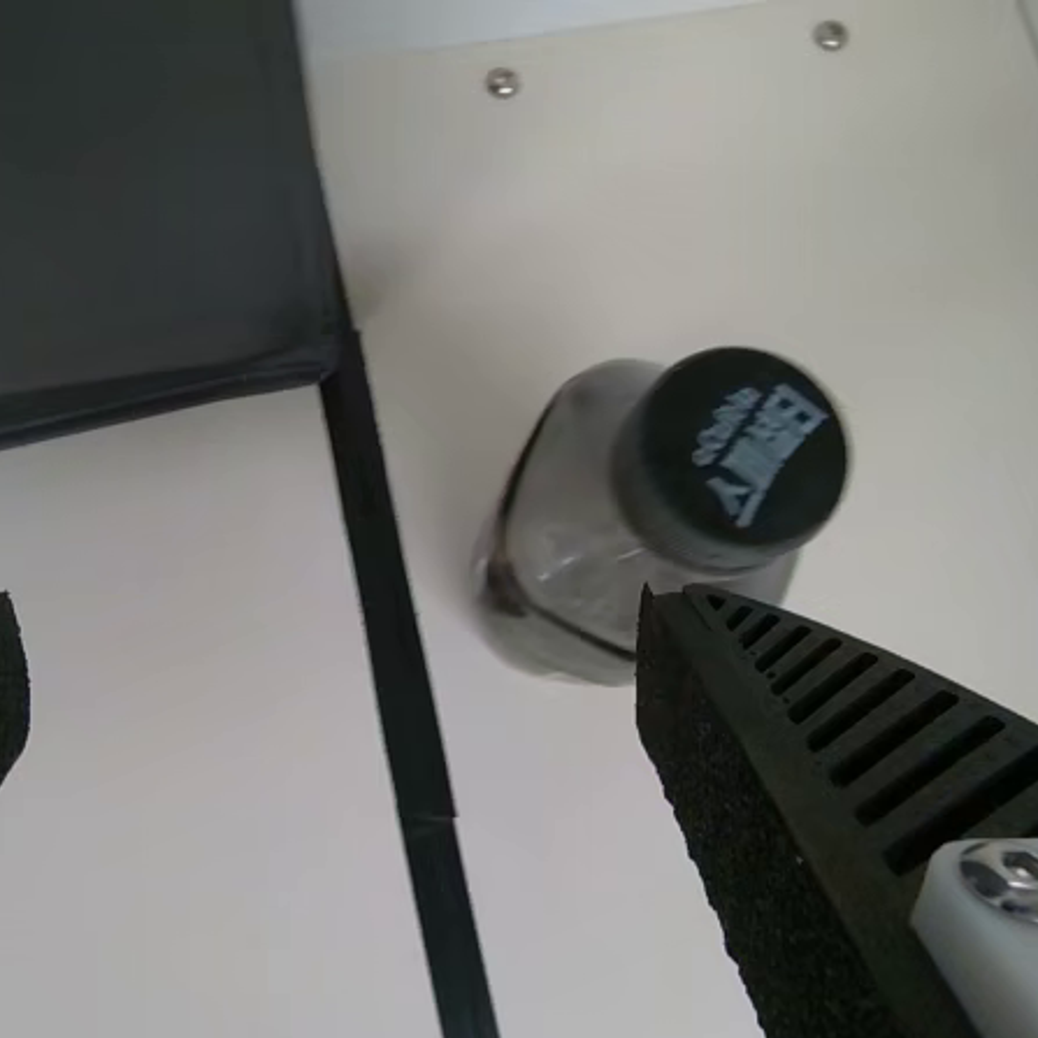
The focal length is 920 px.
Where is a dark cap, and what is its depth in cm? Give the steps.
Position in the image: (732, 453)
Opposite edges: (625, 511), (833, 407)
Apparent span = √((833 − 625)² + (511 − 407)²) = 233 px
Real span ≈ 4.1 cm
Depth = focal length × real span ÷ apparent span = 920 × 4.1 ÷ 233 = 16.2 cm
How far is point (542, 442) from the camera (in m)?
0.20
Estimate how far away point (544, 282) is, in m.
0.35
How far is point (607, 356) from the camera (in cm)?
34.3
